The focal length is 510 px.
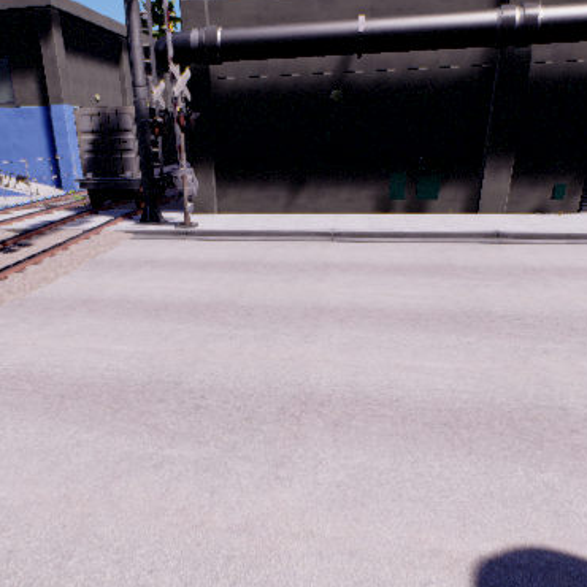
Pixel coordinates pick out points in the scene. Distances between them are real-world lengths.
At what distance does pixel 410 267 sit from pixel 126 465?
998cm

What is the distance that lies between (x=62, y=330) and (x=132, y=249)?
7159 mm

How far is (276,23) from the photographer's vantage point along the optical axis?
19.2m

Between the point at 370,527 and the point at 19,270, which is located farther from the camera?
the point at 19,270

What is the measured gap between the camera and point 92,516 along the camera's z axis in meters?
4.39

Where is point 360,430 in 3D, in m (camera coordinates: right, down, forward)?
(0.78, 1.64, 5.97)

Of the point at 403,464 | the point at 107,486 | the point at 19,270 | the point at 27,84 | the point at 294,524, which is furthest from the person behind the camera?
the point at 27,84

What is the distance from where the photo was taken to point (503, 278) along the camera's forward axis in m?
12.5

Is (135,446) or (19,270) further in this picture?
(19,270)

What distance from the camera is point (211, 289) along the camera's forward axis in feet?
38.0

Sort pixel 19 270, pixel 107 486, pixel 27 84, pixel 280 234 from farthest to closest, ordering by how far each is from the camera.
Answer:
pixel 27 84 > pixel 280 234 > pixel 19 270 > pixel 107 486

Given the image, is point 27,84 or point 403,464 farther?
point 27,84

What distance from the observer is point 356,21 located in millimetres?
17843

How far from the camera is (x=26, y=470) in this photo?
5.00 meters

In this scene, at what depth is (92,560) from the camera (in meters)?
3.89

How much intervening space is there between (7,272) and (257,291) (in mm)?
6414

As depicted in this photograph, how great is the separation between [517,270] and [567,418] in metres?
7.47

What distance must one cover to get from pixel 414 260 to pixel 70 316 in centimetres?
898

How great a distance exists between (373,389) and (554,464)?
90.1 inches

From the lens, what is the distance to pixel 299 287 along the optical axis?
38.5ft

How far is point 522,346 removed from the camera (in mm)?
8548

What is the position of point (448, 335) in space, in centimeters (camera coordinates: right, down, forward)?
(260, 77, 897)

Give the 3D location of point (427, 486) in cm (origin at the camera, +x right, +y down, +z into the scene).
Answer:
(132, 193, 502)
